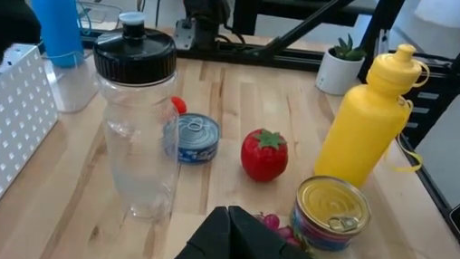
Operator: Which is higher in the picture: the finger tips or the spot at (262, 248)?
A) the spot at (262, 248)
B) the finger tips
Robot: B) the finger tips
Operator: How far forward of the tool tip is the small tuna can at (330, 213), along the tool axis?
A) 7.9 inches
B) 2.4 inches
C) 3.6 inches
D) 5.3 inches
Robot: A) 7.9 inches
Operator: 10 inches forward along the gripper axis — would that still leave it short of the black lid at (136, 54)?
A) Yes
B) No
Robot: B) No
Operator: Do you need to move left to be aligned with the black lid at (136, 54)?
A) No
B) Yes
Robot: B) Yes
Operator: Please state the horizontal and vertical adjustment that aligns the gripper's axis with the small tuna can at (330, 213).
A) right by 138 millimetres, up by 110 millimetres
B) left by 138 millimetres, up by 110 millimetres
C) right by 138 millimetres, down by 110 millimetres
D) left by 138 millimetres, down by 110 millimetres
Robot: C) right by 138 millimetres, down by 110 millimetres
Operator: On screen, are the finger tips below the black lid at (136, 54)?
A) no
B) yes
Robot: B) yes
